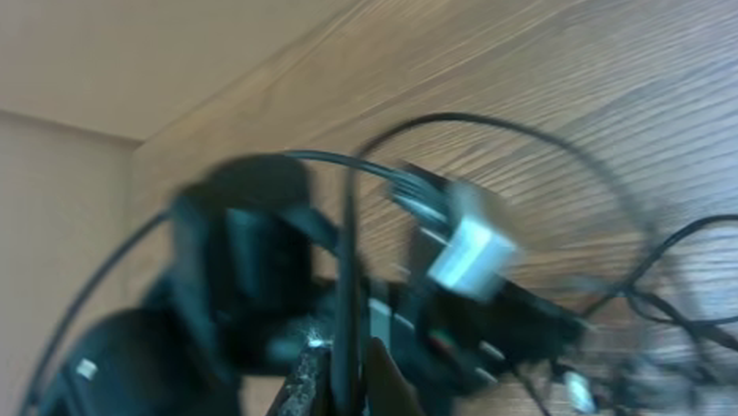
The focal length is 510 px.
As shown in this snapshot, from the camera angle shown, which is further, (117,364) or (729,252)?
(729,252)

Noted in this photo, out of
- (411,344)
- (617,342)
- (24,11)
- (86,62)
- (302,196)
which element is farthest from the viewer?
(86,62)

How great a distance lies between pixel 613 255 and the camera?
44.1cm

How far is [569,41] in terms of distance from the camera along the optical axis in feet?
1.59

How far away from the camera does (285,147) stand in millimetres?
757

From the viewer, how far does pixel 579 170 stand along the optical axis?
0.47m

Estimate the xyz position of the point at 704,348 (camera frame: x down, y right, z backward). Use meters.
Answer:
(0.104, 0.250, -0.394)

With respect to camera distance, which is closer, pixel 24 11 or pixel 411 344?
pixel 411 344

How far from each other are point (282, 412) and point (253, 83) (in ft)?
2.69

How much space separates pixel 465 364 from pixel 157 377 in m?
0.15

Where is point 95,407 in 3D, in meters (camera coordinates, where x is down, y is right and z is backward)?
(0.092, -0.127, -0.240)

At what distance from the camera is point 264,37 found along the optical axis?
75.5cm

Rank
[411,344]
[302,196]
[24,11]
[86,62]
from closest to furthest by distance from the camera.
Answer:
[302,196] → [411,344] → [24,11] → [86,62]

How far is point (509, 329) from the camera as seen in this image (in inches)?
10.98

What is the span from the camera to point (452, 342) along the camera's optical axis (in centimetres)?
26.7

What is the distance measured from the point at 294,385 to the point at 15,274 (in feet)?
3.49

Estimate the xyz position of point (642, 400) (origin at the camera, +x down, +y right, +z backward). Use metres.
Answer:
(0.151, 0.215, -0.418)

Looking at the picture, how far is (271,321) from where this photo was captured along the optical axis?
0.26m

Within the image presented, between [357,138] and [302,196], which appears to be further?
[357,138]

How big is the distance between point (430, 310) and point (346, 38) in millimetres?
510

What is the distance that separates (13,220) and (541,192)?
37.03 inches

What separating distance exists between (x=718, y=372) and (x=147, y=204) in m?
0.97

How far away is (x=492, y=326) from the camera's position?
0.28 metres
